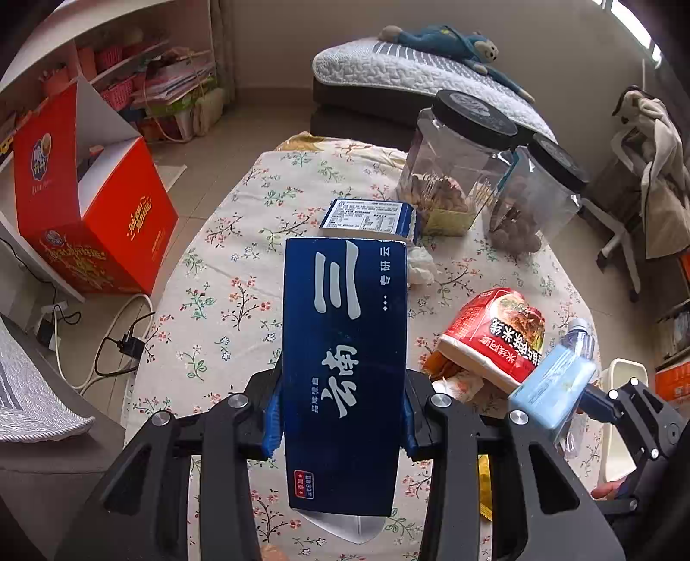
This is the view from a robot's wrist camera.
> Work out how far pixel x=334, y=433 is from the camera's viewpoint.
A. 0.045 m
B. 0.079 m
B
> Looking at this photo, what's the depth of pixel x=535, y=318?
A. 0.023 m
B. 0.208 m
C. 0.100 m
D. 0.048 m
B
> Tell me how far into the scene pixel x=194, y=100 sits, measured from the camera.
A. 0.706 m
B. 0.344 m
A
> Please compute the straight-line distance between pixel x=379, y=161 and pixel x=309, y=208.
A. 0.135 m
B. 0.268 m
A
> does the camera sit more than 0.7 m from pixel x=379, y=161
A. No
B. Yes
A
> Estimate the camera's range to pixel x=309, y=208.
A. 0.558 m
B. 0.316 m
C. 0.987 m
B
